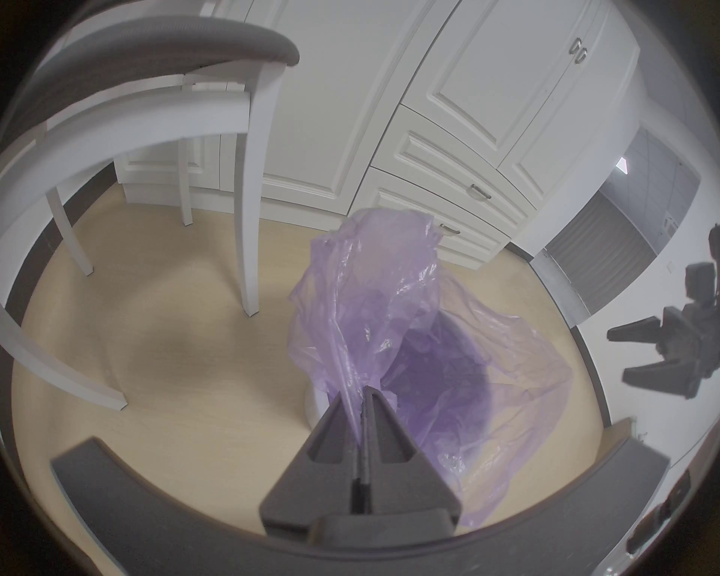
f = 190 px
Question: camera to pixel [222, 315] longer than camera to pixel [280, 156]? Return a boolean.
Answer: False

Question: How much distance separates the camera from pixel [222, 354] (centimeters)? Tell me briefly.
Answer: Estimated at 31.4 centimetres.

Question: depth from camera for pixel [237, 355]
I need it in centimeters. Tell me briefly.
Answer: 32.7 centimetres from the camera.

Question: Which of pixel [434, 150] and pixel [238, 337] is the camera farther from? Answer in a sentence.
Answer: Pixel [434, 150] lies farther out.

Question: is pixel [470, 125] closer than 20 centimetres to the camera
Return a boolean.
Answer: False

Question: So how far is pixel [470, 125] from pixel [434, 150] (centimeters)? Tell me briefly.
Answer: approx 13.2 centimetres

